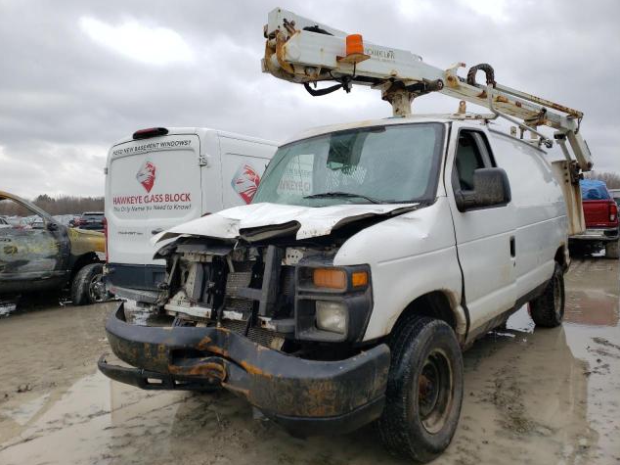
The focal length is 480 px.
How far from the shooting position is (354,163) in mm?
3630

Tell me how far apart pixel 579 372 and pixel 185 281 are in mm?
3575

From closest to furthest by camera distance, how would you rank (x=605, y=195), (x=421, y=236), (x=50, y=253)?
1. (x=421, y=236)
2. (x=50, y=253)
3. (x=605, y=195)

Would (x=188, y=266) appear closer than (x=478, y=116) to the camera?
Yes

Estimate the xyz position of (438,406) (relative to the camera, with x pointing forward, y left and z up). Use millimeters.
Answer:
(3014, -805, -1090)

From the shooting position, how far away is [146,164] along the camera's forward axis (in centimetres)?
615

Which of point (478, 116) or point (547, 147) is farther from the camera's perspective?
point (547, 147)

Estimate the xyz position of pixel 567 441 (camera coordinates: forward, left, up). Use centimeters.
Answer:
(307, -164, -134)

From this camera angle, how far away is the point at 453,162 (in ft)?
11.3

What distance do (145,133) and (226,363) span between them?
4371mm

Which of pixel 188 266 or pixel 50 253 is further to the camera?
pixel 50 253

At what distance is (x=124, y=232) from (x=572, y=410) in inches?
211

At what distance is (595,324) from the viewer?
237 inches

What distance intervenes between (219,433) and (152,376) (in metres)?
0.70

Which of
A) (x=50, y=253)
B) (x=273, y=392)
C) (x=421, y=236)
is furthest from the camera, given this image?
(x=50, y=253)

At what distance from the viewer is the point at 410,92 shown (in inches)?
231

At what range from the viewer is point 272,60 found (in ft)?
15.3

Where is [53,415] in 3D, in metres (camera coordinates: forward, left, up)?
(3.65, 1.95, -1.39)

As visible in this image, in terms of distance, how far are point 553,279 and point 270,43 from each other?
13.6ft

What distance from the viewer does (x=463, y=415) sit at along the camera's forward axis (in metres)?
3.49

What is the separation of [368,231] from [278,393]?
37.6 inches

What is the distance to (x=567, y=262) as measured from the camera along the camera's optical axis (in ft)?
19.4

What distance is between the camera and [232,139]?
615cm
